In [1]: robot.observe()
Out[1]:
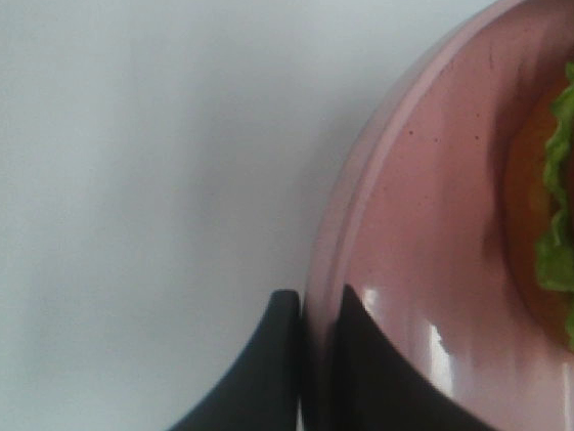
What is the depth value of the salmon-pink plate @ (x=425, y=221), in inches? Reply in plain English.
The camera is separated from the salmon-pink plate @ (x=425, y=221) by 5.8 inches.

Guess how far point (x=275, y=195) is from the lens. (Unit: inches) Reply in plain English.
From the look of it, point (x=275, y=195) is 9.1 inches from the camera.

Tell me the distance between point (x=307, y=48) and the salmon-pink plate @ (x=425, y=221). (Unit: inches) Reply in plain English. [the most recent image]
The vector from point (x=307, y=48) to the salmon-pink plate @ (x=425, y=221) has a length of 4.9 inches.

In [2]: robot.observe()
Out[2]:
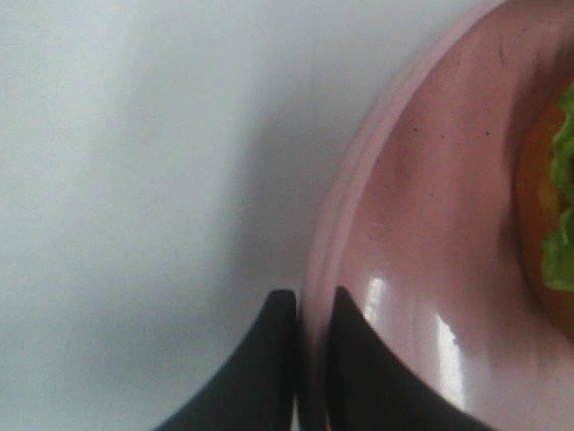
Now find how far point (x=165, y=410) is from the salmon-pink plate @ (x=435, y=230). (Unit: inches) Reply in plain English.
In the real scene, the salmon-pink plate @ (x=435, y=230) and point (x=165, y=410) are separated by 3.5 inches, point to point.

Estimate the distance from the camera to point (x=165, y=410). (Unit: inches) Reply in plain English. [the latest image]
Point (x=165, y=410) lies at roughly 5.6 inches from the camera.

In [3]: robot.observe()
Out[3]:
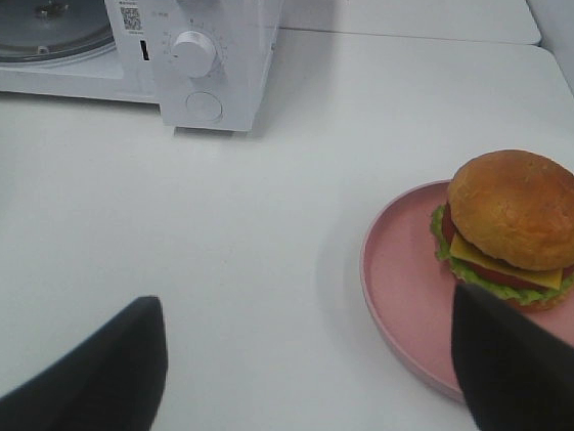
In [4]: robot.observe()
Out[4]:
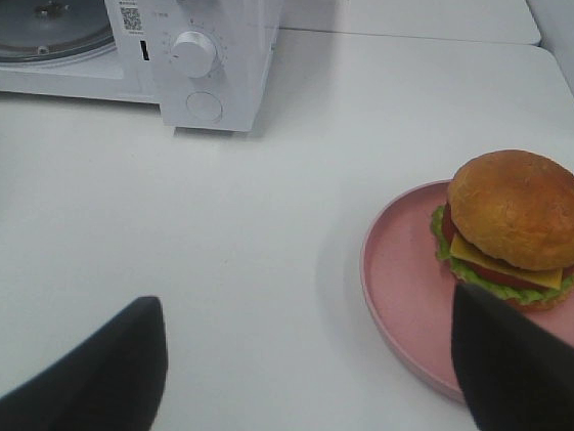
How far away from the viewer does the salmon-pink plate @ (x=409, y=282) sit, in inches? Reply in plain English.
The distance between the lens and the salmon-pink plate @ (x=409, y=282) is 16.4 inches.

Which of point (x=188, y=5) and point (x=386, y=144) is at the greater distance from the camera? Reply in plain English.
As for point (x=188, y=5) and point (x=386, y=144), the farther away is point (x=386, y=144).

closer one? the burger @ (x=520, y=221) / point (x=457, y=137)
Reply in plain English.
Between the burger @ (x=520, y=221) and point (x=457, y=137), the one closer to the camera is the burger @ (x=520, y=221).

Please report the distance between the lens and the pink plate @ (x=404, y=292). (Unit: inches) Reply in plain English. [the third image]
The pink plate @ (x=404, y=292) lies at roughly 16.2 inches from the camera.

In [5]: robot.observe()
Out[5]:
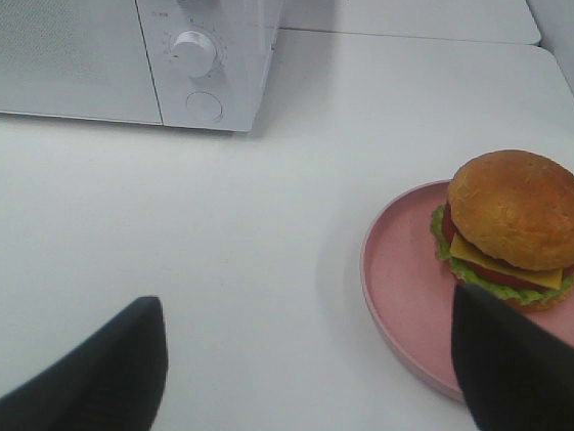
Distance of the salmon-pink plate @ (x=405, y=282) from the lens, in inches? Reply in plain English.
The salmon-pink plate @ (x=405, y=282) sits 16.4 inches from the camera.

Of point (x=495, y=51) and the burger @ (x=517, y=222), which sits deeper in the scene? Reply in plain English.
From the camera's viewpoint, the farther of point (x=495, y=51) and the burger @ (x=517, y=222) is point (x=495, y=51).

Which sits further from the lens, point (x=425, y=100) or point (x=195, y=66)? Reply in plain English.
Of point (x=195, y=66) and point (x=425, y=100), the more remote from the camera is point (x=425, y=100).

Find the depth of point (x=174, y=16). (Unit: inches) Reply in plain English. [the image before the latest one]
The image puts point (x=174, y=16) at a depth of 16.9 inches.

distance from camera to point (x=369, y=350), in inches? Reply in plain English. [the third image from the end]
Point (x=369, y=350) is at a depth of 15.2 inches.

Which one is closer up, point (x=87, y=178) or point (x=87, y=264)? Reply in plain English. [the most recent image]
Weighing point (x=87, y=178) against point (x=87, y=264) for camera distance, the nearer is point (x=87, y=264).

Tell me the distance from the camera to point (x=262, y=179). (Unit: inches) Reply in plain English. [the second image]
The range from the camera to point (x=262, y=179) is 5.7 inches.

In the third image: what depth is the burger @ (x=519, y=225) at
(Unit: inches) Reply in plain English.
The camera is separated from the burger @ (x=519, y=225) by 13.8 inches.

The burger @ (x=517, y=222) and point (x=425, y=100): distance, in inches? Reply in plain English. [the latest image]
Between the burger @ (x=517, y=222) and point (x=425, y=100), the distance is 11.0 inches.

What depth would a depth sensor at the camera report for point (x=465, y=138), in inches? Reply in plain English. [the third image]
The depth at point (x=465, y=138) is 21.6 inches.

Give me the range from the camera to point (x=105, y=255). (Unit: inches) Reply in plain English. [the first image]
From the lens, point (x=105, y=255) is about 7.8 inches away.

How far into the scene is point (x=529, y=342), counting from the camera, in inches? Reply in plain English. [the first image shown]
Point (x=529, y=342) has a depth from the camera of 6.3 inches.

